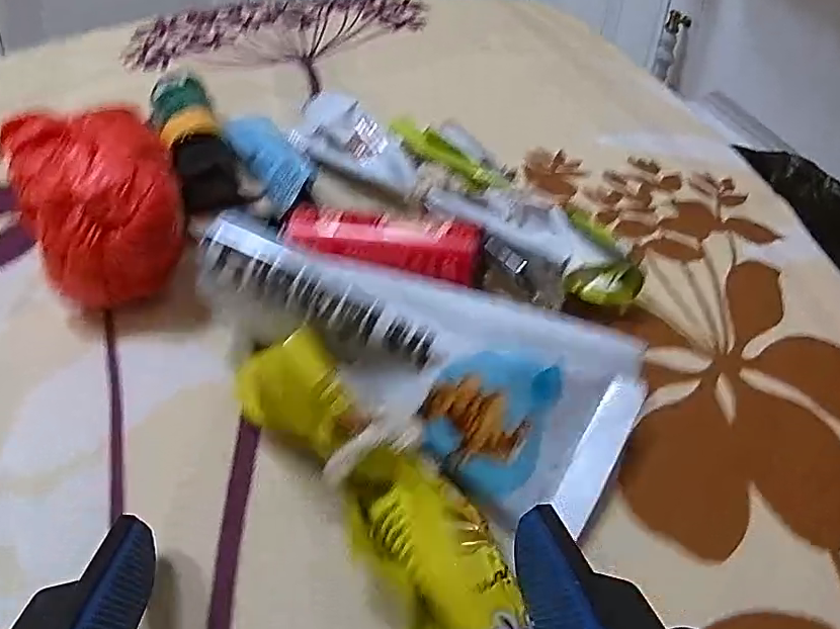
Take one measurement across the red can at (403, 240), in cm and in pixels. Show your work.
True span ≈ 5.0 cm
Edge pixels: (291, 213), (482, 259)
Span in pixels = sqrt((482 - 291)^2 + (259 - 213)^2) = 196 px
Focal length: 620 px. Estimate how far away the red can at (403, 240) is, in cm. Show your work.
Distance from the camera = focal length * true span / span in pixels = 620 * 5.0 / 196 = 15.8 cm
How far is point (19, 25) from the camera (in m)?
0.83
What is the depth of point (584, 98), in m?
0.24
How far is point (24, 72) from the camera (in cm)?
28.8
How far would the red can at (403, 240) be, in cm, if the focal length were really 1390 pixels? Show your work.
Distance from the camera = focal length * true span / span in pixels = 1390 * 5.0 / 196 = 35.5 cm
